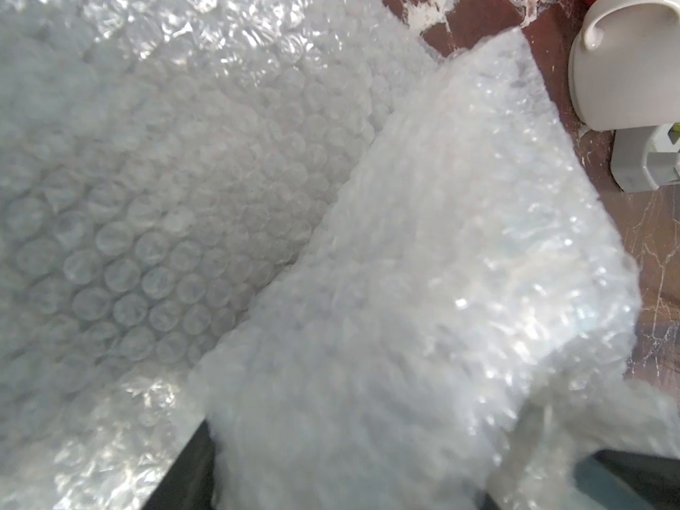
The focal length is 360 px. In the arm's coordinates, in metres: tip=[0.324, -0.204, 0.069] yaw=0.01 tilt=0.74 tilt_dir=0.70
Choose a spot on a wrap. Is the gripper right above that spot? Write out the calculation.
Wrap: at (80, 227)
Going straight down, the gripper lands at: (239, 354)
Offset right in the image ≈ -0.050 m
Offset up in the image ≈ 0.047 m
Image right, in the arm's axes = (cos(yaw), sin(yaw)) = (cos(0.01), sin(0.01)) = (1.000, 0.010)
Image up, in the arm's axes = (-sin(yaw), cos(yaw)) = (-0.010, 1.000)
Move = offset right × image right + offset up × image up = -0.050 × (1.000, 0.010) + 0.047 × (-0.010, 1.000) = (-0.050, 0.046) m
New position = tip + move = (0.324, -0.204) + (-0.050, 0.046) = (0.274, -0.158) m
Distance to move = √((-0.050)² + 0.046²) = 0.068 m
Lined up (within 0.02 m)? 0.068 ≥ 0.02, so no
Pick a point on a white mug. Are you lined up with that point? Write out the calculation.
White mug: at (654, 54)
Going straight down, the gripper lands at: (239, 354)
Offset right in the image ≈ 0.262 m
Offset up in the image ≈ 0.142 m
Image right, in the arm's axes = (cos(yaw), sin(yaw)) = (cos(0.01), sin(0.01)) = (1.000, 0.010)
Image up, in the arm's axes = (-sin(yaw), cos(yaw)) = (-0.010, 1.000)
Move = offset right × image right + offset up × image up = 0.262 × (1.000, 0.010) + 0.142 × (-0.010, 1.000) = (0.261, 0.145) m
New position = tip + move = (0.324, -0.204) + (0.261, 0.145) = (0.585, -0.059) m
Distance to move = √(0.261² + 0.145²) = 0.299 m
Lined up (within 0.02 m)? 0.299 ≥ 0.02, so no
